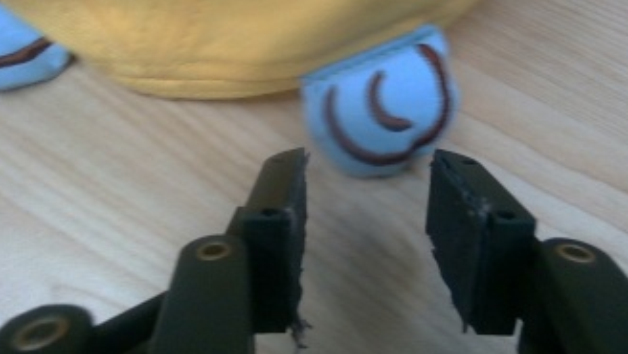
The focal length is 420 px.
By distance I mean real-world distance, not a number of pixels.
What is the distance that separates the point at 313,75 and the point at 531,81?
0.081 meters

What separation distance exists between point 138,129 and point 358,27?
7.6cm

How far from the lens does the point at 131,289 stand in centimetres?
11.3

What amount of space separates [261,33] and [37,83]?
82 mm

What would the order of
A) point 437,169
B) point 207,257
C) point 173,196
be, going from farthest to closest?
point 173,196, point 437,169, point 207,257

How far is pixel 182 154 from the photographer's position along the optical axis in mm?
129

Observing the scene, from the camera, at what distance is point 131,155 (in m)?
0.128

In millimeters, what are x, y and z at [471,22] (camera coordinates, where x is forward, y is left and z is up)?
(152, -59, 58)

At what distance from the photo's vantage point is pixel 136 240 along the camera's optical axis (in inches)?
4.65

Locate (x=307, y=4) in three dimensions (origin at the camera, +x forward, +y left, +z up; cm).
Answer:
(9.9, 0.2, 4.2)

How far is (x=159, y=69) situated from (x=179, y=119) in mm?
17

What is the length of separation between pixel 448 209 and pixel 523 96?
76mm

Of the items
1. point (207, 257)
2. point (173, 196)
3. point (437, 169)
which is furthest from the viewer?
point (173, 196)

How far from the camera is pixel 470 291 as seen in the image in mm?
76

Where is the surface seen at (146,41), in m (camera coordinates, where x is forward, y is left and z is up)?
(0.117, 0.047, 0.038)

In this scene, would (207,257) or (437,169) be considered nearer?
(207,257)

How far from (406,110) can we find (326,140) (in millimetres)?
24

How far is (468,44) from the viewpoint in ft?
0.484

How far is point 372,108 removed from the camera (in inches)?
4.39

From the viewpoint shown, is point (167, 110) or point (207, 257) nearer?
point (207, 257)

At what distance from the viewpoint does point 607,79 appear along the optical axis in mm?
143

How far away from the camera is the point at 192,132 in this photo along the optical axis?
131 mm
